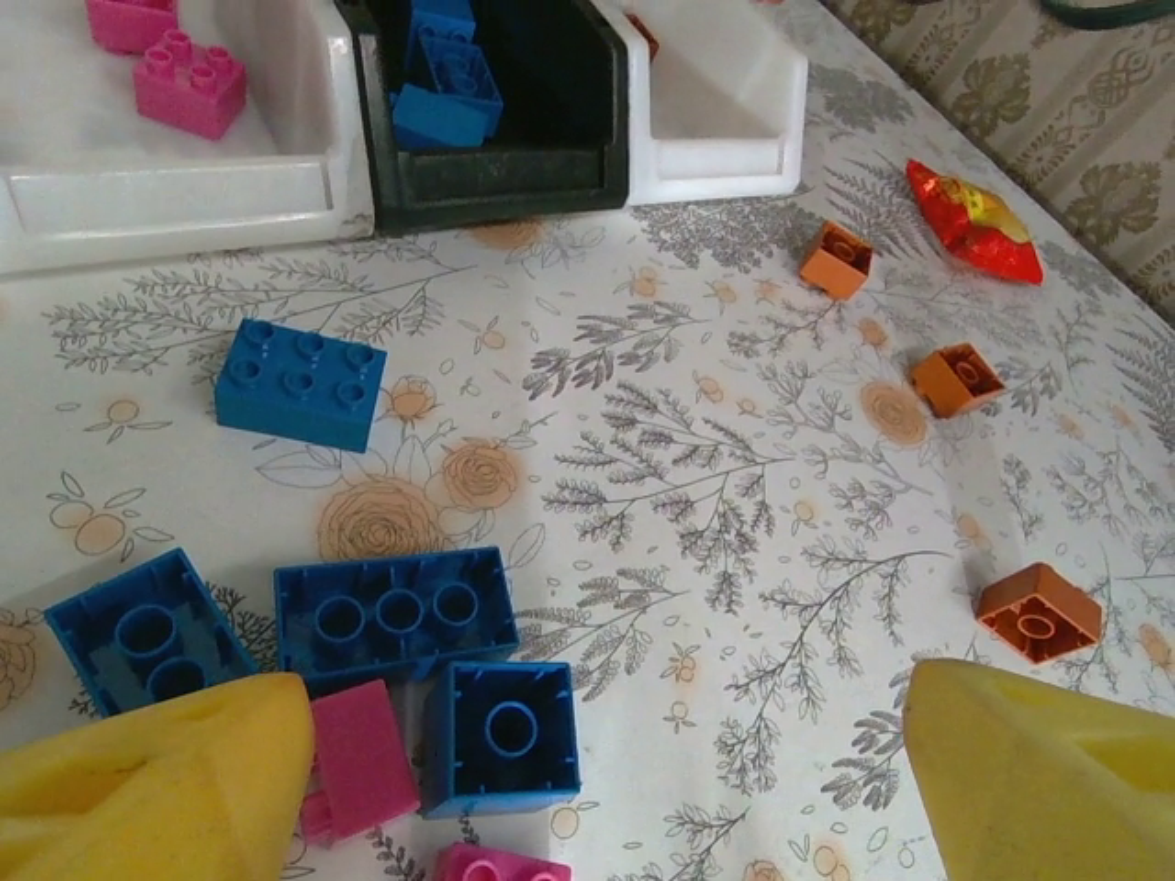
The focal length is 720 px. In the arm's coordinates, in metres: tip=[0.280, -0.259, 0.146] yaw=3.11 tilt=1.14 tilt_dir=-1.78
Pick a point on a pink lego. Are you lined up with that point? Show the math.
Pink lego: pixel (358, 764)
Where the gripper would land, going straight down: (452, 834)
Offset right in the image ≈ -0.025 m
Offset up in the image ≈ 0.011 m
Image right, in the arm's axes = (cos(yaw), sin(yaw)) = (cos(3.11), sin(3.11)) = (-1.000, 0.032)
Image up, in the arm's axes = (-sin(yaw), cos(yaw)) = (-0.032, -1.000)
Move = offset right * image right + offset up * image up = -0.025 * (-1.000, 0.032) + 0.011 * (-0.032, -1.000) = (0.025, -0.012) m
Target = tip + move = (0.280, -0.259) + (0.025, -0.012) = (0.305, -0.271) m
Length of the move = sqrt(0.025^2 + (-0.012)^2) = 0.028 m
Lined up (within 0.02 m)? 0.028 >= 0.02, so no
